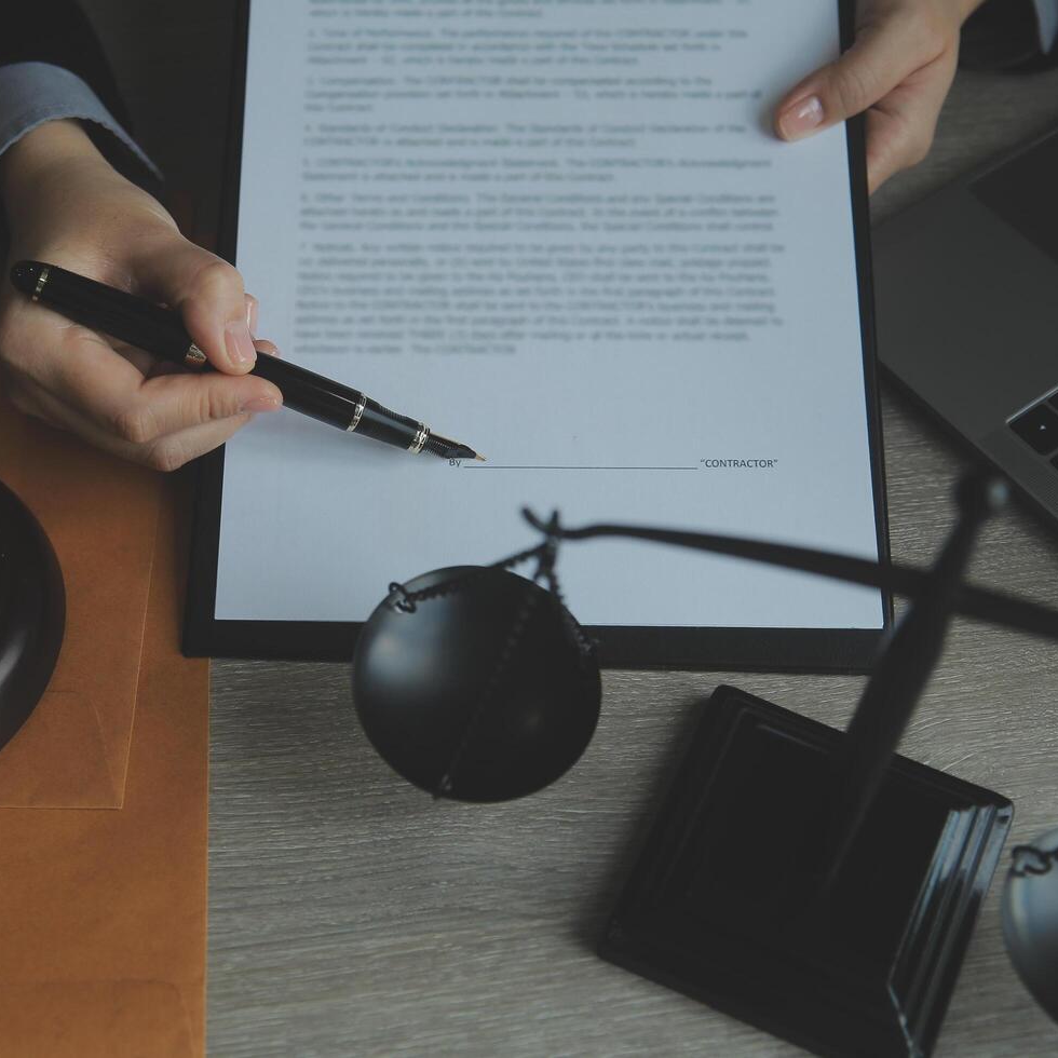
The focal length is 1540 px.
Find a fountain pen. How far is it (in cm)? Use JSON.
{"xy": [186, 352], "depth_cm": 46.8}
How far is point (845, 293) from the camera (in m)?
0.50
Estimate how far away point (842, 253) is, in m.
0.51
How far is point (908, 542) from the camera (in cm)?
49.2
